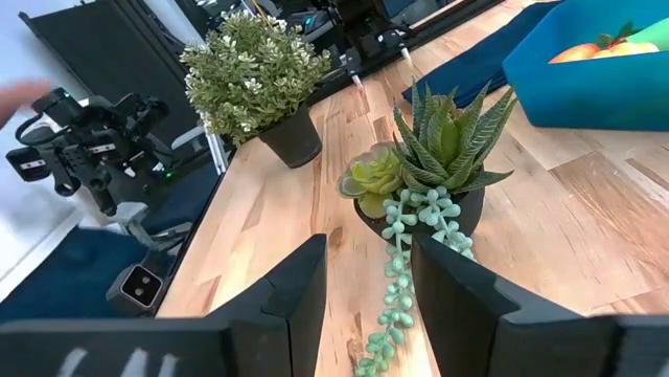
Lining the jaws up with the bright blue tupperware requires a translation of 19 cm right and 3 cm up.
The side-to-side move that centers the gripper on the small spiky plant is 5 cm right.
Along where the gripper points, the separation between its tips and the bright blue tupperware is 17 cm.
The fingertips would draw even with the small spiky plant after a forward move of 11 cm.
